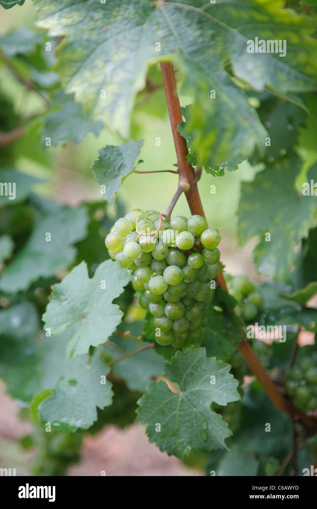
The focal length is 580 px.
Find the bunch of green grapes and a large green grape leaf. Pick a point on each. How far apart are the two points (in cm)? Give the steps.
Bunch of green grapes: pixel (169, 271), depth ≈ 41.8 cm
Large green grape leaf: pixel (189, 405), depth ≈ 45.4 cm
Gap across the image ≈ 10.8 cm
Depth gap = 45.4 − 41.8 = 3.6 cm
Distance = √(gap across the image² + depth gap²) = √(10.8² + 3.6²) = 11.4 cm
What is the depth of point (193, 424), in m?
0.451
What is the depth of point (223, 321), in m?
0.490
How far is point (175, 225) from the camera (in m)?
0.422
